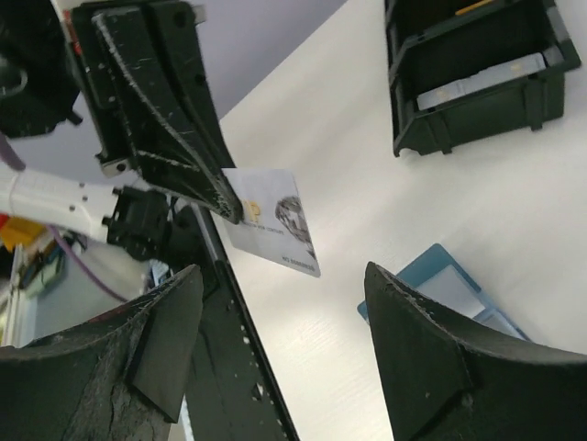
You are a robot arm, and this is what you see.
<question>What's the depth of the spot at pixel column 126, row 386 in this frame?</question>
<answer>7.7 centimetres</answer>
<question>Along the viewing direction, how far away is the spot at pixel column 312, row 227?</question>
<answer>48.4 centimetres</answer>
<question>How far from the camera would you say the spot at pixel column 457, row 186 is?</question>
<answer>39.7 centimetres</answer>
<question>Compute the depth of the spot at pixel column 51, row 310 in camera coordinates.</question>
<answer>75.8 centimetres</answer>
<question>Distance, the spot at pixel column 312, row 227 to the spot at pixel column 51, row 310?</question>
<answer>63.2 centimetres</answer>
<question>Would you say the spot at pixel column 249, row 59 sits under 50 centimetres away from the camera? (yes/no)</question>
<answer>no</answer>
